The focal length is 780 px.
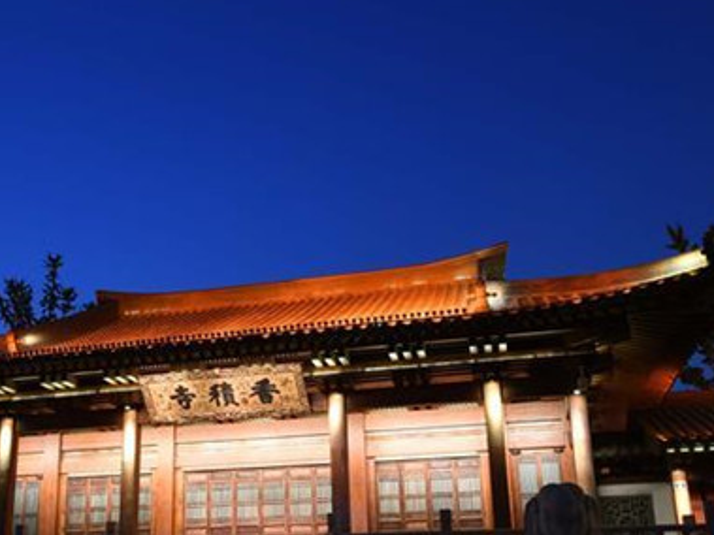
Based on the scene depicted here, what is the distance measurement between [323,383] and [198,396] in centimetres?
253

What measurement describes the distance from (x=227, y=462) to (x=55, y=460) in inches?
163

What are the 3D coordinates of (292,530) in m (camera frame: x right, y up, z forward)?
(-1.33, -5.49, 15.87)

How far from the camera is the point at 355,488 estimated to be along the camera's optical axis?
1600 centimetres

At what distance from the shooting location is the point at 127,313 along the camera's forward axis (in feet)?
62.4

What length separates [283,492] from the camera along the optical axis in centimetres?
1624

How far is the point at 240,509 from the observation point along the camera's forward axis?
1618 centimetres

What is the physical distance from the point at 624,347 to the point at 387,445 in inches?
191

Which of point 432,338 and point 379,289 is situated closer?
point 432,338

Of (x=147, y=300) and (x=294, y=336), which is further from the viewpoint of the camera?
(x=147, y=300)

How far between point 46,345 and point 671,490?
13.5m

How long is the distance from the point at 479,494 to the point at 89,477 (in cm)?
853

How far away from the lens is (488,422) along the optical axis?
14374 millimetres

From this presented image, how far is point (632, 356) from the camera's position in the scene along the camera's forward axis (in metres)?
15.6

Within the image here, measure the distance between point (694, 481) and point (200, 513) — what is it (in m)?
10.7

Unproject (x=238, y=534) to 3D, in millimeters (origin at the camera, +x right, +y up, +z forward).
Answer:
(-2504, -5664, 15979)

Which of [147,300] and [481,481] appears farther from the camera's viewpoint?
[147,300]

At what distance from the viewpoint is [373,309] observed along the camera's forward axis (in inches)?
678

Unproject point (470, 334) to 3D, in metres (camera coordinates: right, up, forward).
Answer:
(1.93, -1.23, 14.37)

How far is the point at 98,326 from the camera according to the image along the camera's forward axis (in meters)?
18.1

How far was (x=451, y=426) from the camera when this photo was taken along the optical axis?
16303 millimetres
